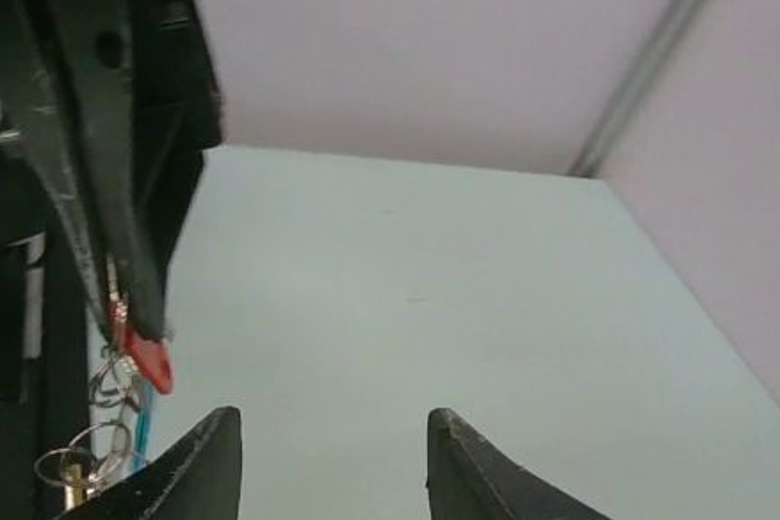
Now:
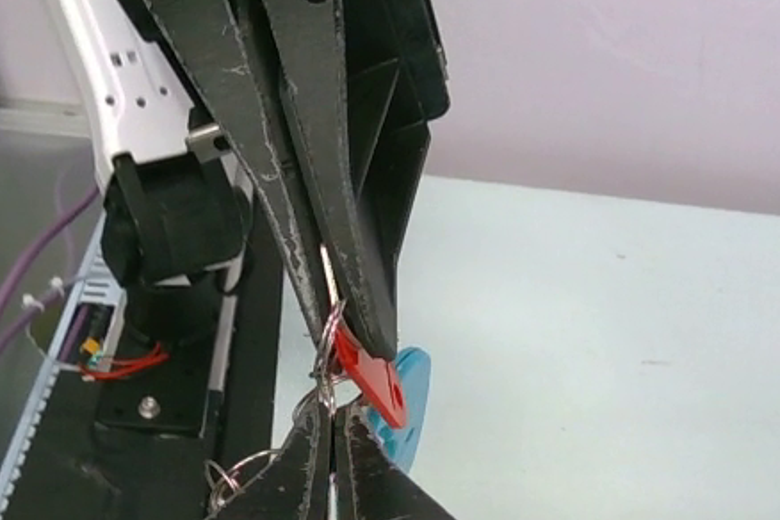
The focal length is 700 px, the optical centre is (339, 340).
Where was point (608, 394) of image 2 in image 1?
[381, 328]
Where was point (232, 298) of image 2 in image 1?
[39, 269]
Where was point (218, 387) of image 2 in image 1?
[33, 354]
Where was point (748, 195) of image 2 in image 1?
[491, 151]
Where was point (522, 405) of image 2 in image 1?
[312, 344]
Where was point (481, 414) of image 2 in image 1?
[277, 355]
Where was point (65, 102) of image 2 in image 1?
out of view
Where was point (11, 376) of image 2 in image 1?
out of view
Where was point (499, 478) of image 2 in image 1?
[296, 407]
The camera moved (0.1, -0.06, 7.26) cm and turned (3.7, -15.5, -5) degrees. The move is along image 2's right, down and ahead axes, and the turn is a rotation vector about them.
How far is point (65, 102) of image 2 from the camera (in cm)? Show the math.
Match in image 1: out of view, so can't triangulate
Depth ≈ 71.0 cm
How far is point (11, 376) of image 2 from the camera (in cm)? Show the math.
Match in image 1: out of view, so can't triangulate
Depth ≈ 47.9 cm
